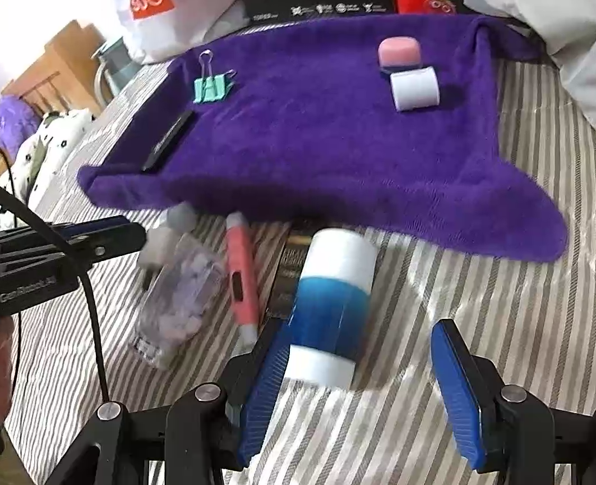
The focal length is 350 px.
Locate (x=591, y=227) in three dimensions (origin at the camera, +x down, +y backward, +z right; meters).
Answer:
(-0.009, -0.149, 0.172)

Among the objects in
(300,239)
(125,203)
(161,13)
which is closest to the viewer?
(300,239)

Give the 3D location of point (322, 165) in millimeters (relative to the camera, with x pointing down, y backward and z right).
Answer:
(-54, -236, 16)

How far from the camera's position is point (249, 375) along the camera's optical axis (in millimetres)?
87

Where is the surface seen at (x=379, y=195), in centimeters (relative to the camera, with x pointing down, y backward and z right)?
(-2.4, -17.1, 4.1)

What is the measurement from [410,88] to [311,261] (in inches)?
5.68

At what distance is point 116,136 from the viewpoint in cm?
40.5

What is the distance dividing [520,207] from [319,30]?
10.38 inches

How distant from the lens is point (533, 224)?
148 millimetres

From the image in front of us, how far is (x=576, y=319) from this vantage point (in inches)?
5.19

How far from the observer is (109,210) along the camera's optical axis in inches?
12.53

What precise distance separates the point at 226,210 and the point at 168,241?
0.152 ft

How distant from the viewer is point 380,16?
0.868ft

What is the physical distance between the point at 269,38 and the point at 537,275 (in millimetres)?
334

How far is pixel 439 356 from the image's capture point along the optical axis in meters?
0.10

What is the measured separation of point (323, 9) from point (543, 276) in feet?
1.25

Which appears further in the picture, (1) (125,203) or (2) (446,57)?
(1) (125,203)

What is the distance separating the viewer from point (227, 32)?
42.8 centimetres

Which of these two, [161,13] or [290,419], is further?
[161,13]

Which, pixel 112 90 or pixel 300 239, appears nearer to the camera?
pixel 300 239

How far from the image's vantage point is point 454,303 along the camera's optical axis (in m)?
0.16

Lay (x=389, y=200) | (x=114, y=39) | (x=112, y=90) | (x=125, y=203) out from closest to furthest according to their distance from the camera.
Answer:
(x=389, y=200)
(x=125, y=203)
(x=114, y=39)
(x=112, y=90)

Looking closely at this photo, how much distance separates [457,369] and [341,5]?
40.7cm
